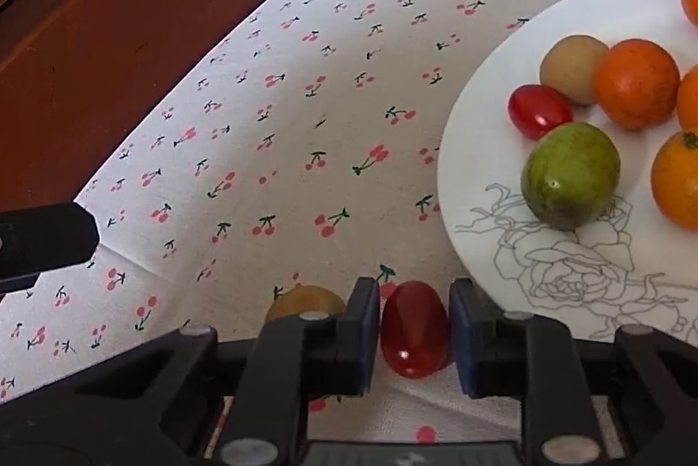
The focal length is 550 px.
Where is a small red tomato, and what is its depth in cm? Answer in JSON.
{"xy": [536, 108], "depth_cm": 19.1}
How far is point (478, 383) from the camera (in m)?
0.09
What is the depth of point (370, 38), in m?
0.32
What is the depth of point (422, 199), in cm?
21.2
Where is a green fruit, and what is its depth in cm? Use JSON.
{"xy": [573, 168], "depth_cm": 15.2}
